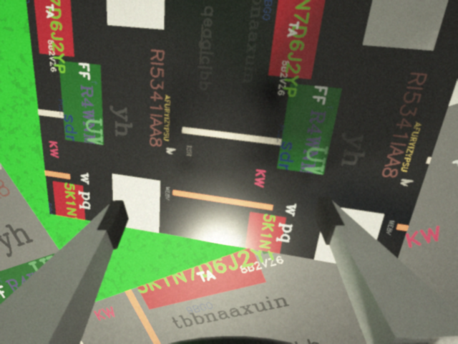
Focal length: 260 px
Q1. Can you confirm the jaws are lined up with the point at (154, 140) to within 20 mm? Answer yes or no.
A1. no

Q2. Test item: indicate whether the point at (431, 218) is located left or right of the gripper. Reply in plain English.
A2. Should be right.

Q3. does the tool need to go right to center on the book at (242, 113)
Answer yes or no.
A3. yes

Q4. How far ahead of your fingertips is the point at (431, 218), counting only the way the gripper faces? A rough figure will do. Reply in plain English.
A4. Approx. 29 mm.

